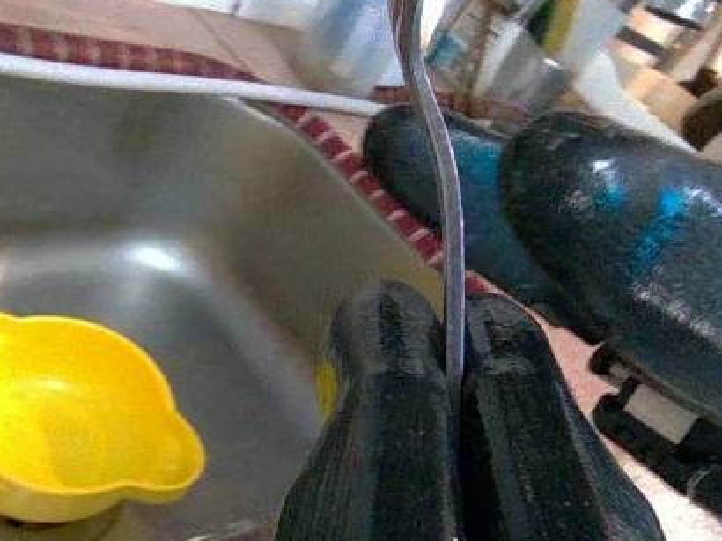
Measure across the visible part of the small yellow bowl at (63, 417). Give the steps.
Real span ≈ 10.8 cm
Opposite edges: (43, 316), (84, 519)
Apparent span = √((84 - 43)² + (519 - 316)²) = 207 px
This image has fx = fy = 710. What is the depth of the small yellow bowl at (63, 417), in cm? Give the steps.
Depth = focal length · real span / apparent span = 710 · 10.8 / 207 = 37.0 cm
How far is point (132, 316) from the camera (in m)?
0.481
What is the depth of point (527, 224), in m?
0.092
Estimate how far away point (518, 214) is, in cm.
9.2
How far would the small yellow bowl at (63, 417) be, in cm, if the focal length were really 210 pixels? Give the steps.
Depth = focal length · real span / apparent span = 210 · 10.8 / 207 = 11.0 cm
